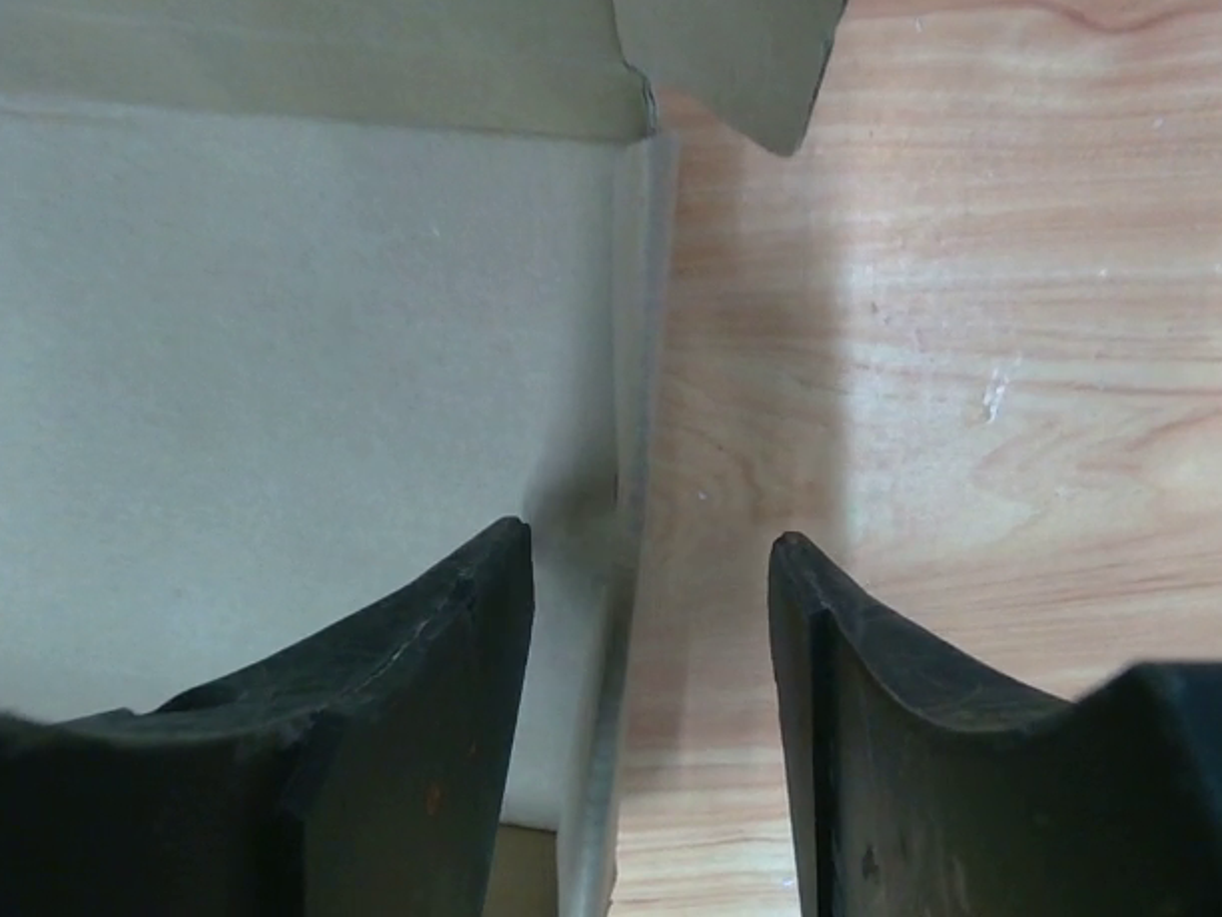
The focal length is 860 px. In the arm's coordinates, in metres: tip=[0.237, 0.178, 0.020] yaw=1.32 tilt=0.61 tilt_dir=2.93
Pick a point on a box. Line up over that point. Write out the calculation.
Box: pixel (258, 196)
Spot straight below the gripper: (651, 524)
Offset right in the image ≈ -0.064 m
Offset up in the image ≈ 0.058 m
Image right, in the arm's axes = (cos(yaw), sin(yaw)) = (cos(1.32), sin(1.32)) = (0.248, 0.969)
Image up, in the arm's axes = (-sin(yaw), cos(yaw)) = (-0.969, 0.248)
Move = offset right · image right + offset up · image up = -0.064 · (0.248, 0.969) + 0.058 · (-0.969, 0.248) = (-0.072, -0.048) m
New position = tip + move = (0.237, 0.178) + (-0.072, -0.048) = (0.165, 0.130) m
Length of the move = √((-0.072)² + (-0.048)²) = 0.087 m
Lined up already (within 0.02 m)? 0.087 ≥ 0.02, so no
